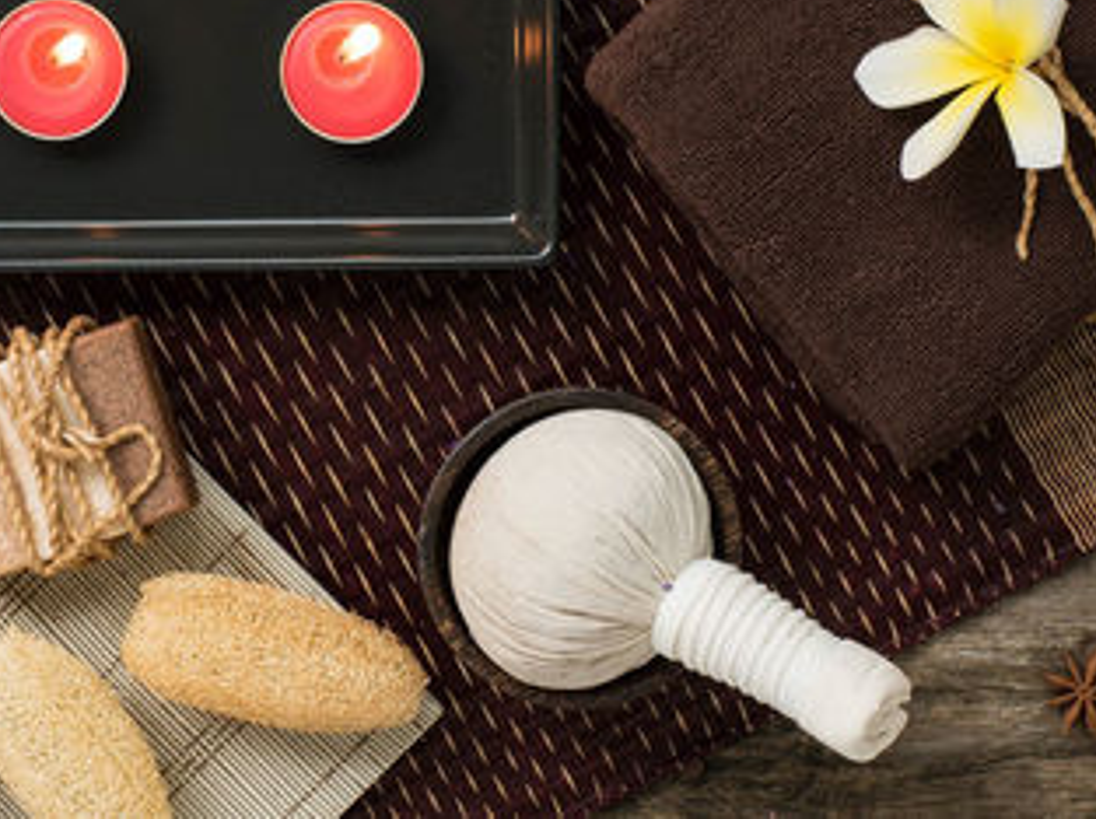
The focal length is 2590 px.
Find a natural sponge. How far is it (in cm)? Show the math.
Location: (267, 656)
Endpoints: (131, 624), (421, 691)
Size in the image = sqrt((421 - 131)^2 + (691 - 624)^2) = 298 px
Physical size: about 8.1 cm
Depth = focal length * physical size / size in the image = 2590 * 8.1 / 298 = 70.4 cm
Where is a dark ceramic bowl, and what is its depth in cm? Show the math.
Location: (460, 484)
Endpoints: (463, 663), (653, 407)
Size in the image = sqrt((653 - 463)^2 + (663 - 407)^2) = 319 px
Physical size: about 8.5 cm
Depth = focal length * physical size / size in the image = 2590 * 8.5 / 319 = 69.0 cm
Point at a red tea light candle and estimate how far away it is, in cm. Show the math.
Location: (351, 71)
Endpoints: (348, 141), (355, 1)
Size in the image = sqrt((355 - 348)^2 + (141 - 1)^2) = 140 px
Physical size: about 3.8 cm
Depth = focal length * physical size / size in the image = 2590 * 3.8 / 140 = 70.3 cm
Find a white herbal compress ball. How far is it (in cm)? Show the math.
Location: (642, 582)
Endpoints: (470, 488), (901, 726)
Size in the image = sqrt((901 - 470)^2 + (726 - 488)^2) = 492 px
Physical size: about 12.7 cm
Depth = focal length * physical size / size in the image = 2590 * 12.7 / 492 = 66.9 cm
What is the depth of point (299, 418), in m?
0.743
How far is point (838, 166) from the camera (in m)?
0.678
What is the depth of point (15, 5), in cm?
72.7
